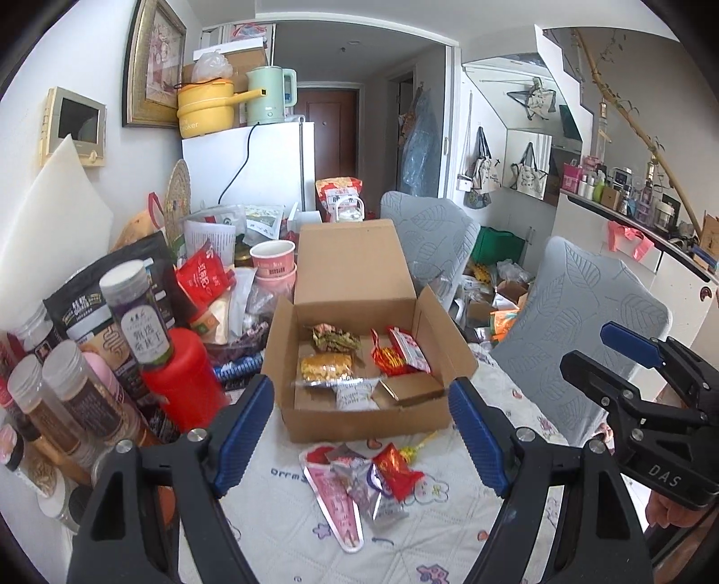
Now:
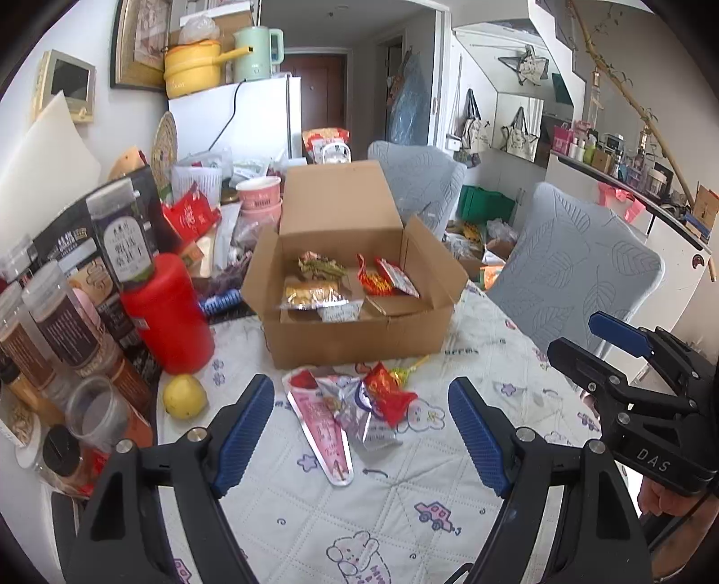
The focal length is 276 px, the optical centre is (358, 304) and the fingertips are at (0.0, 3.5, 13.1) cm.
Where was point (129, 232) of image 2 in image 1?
[146, 320]
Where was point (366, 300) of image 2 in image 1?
[379, 383]
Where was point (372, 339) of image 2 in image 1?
[383, 421]
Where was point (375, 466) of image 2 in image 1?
[383, 535]
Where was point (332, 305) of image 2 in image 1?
[346, 384]
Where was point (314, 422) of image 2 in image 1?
[328, 496]
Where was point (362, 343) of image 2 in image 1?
[374, 424]
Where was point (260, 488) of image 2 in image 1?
[278, 551]
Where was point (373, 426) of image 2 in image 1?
[382, 505]
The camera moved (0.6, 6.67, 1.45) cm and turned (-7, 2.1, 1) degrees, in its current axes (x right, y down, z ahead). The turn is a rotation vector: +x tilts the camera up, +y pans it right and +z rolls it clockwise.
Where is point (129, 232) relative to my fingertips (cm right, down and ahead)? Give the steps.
In image 1: (146, 320)
Lens distortion: too large to triangulate
Estimated depth ≈ 20.3 cm
Right of the camera ≈ -23.4 cm
Down from the camera ≈ -7.3 cm
From the fingertips = (right, down, depth) - fingertips = (-23.4, -7.3, 20.3) - (0.0, 3.5, 13.1) = (-23.4, -10.8, 7.2) cm
Between the fingers? no
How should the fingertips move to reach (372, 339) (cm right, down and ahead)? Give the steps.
In image 1: (383, 421)
Lens distortion: too large to triangulate
Estimated depth ≈ 32.9 cm
Right of the camera = (x - centre x) · depth / focal length = (372 - 358) · 32.9 / 276 = 1.7 cm
Down from the camera = (y - centre y) · depth / focal length = (339 - 304) · 32.9 / 276 = 4.2 cm
From the fingertips = (right, down, depth) - fingertips = (1.7, 4.2, 32.9) - (0.0, 3.5, 13.1) = (1.7, 0.7, 19.8) cm
Between the fingers? no
